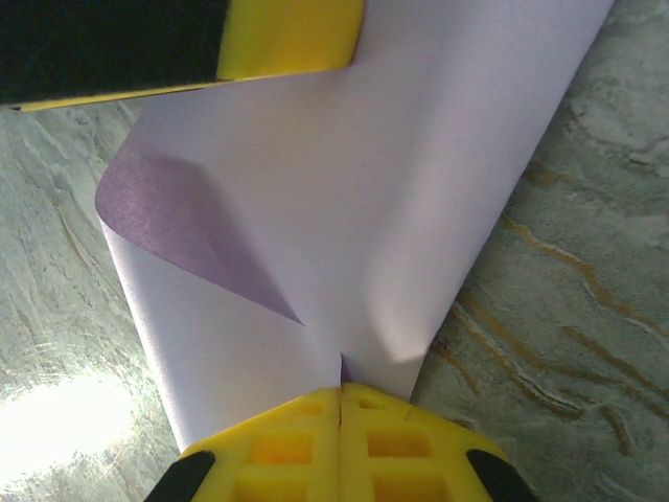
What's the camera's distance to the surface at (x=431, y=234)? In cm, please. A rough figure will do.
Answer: 8 centimetres or so.
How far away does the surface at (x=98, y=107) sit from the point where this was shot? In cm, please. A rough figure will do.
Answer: Estimated at 13 centimetres.
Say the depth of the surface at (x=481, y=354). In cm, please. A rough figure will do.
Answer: Depth: 8 centimetres.
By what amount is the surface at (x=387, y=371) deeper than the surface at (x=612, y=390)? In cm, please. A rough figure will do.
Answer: About 2 centimetres.
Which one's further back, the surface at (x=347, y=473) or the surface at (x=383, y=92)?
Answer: the surface at (x=383, y=92)
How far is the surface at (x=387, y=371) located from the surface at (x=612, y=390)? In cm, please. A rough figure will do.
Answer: Around 4 centimetres, point to point.
